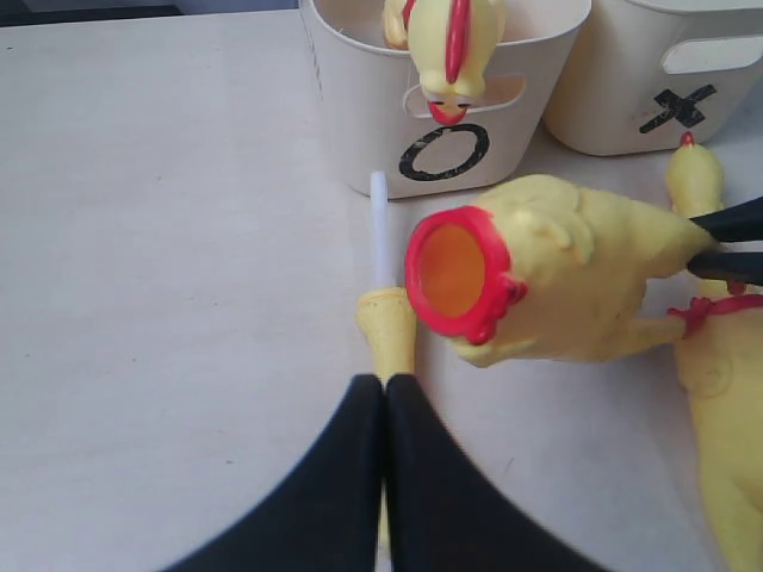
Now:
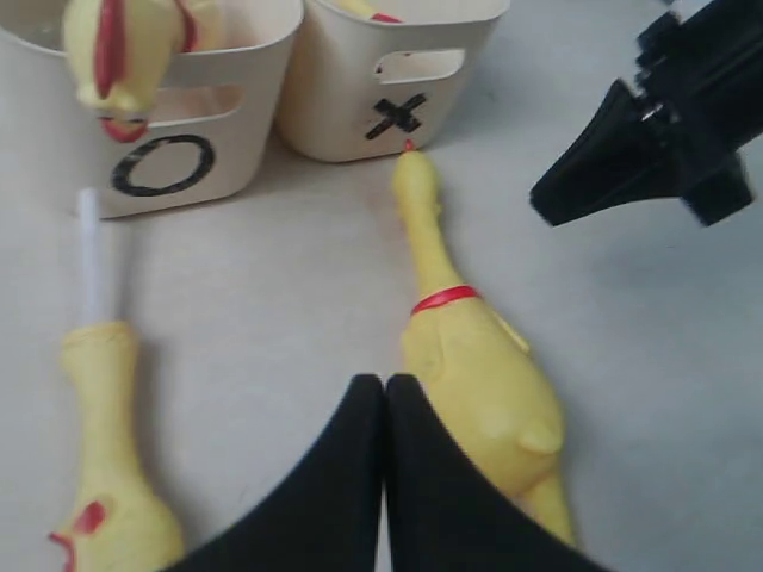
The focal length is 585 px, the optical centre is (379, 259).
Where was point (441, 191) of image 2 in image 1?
[724, 189]
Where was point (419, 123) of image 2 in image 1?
[702, 117]
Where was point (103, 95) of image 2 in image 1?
[451, 80]
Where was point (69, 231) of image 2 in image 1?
[357, 209]
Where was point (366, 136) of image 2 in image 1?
[640, 129]
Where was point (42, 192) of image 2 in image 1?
[338, 175]
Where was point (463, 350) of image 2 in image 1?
[750, 363]
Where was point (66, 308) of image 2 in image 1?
[353, 274]
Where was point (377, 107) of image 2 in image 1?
[658, 99]
